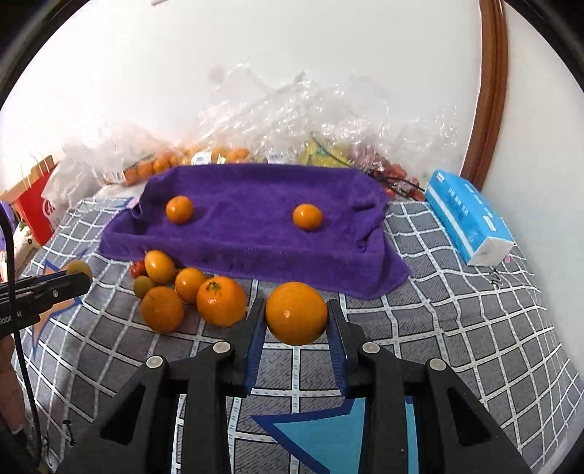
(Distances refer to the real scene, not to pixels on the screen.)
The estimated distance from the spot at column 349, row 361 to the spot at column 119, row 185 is 591 millimeters.
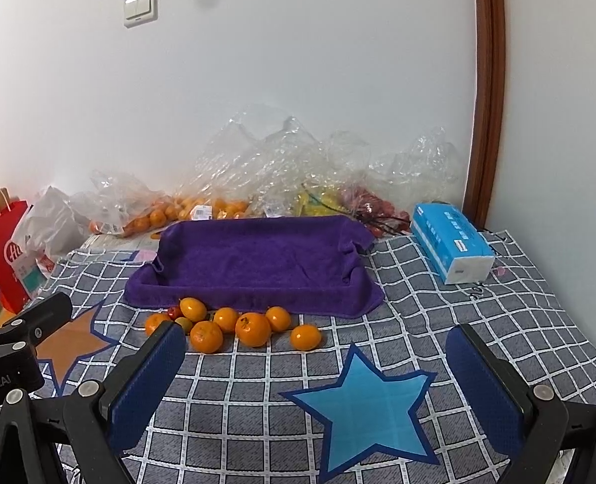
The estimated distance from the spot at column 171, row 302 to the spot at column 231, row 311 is 106 millimeters.
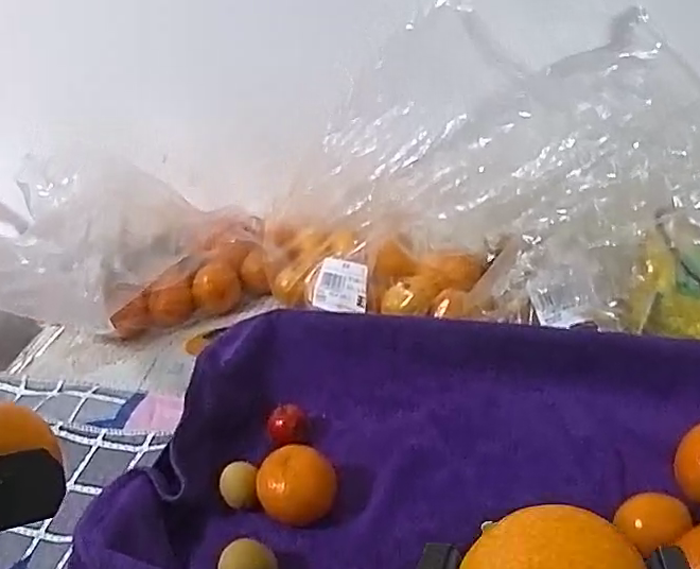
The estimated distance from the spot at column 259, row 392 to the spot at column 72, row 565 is 156 millimeters.
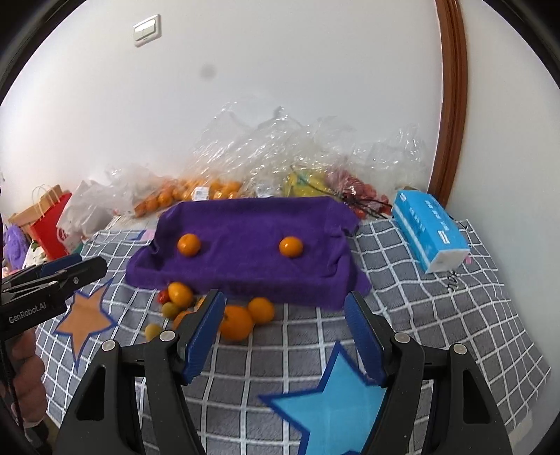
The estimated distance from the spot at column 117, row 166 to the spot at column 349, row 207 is 519 millimeters.
